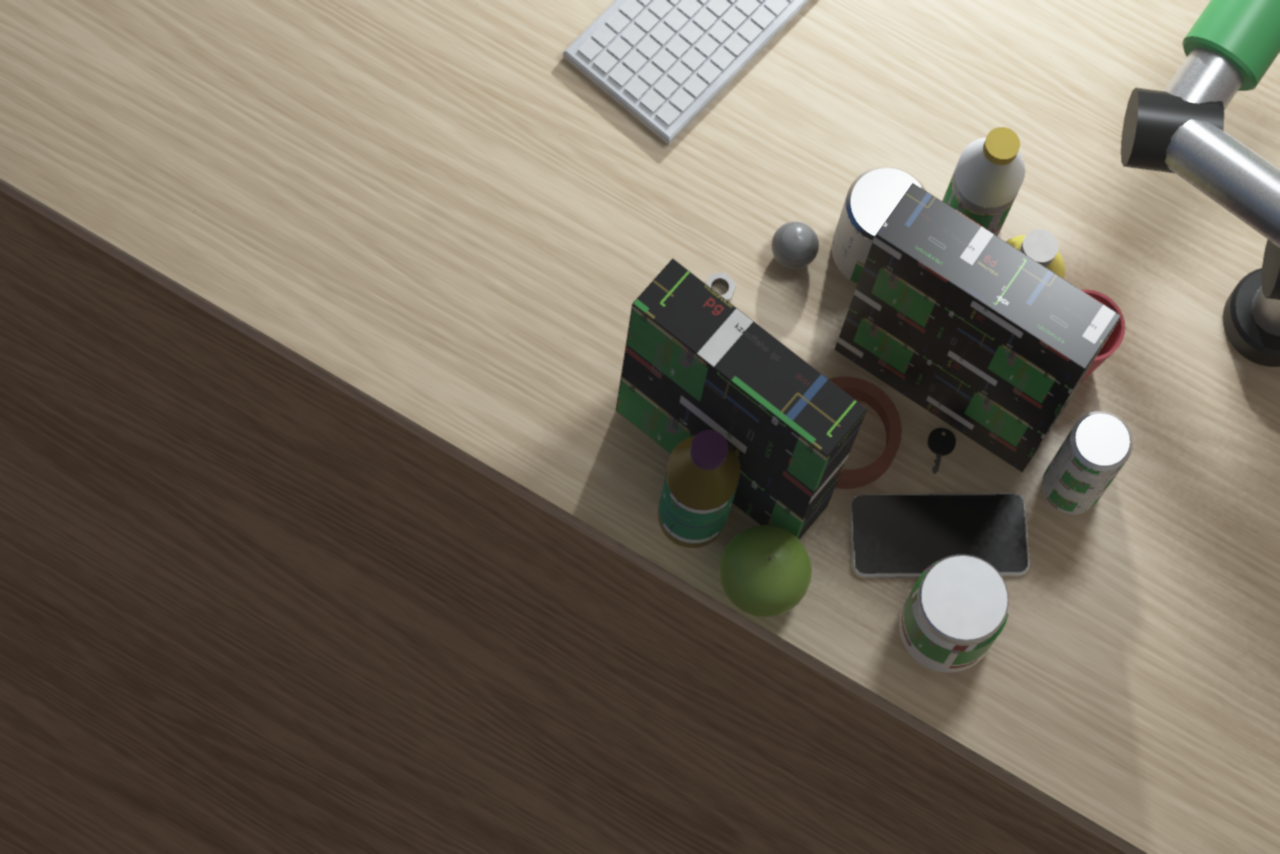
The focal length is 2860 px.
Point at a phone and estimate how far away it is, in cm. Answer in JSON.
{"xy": [936, 532], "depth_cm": 249.5}
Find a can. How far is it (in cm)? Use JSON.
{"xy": [1087, 462], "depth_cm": 239.2}
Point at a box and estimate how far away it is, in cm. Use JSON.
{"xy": [736, 397], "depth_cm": 227.9}
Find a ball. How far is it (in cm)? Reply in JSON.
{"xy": [795, 245], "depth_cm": 253.8}
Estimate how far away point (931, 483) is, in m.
2.518
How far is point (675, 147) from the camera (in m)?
2.607
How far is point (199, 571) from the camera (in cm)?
330.5
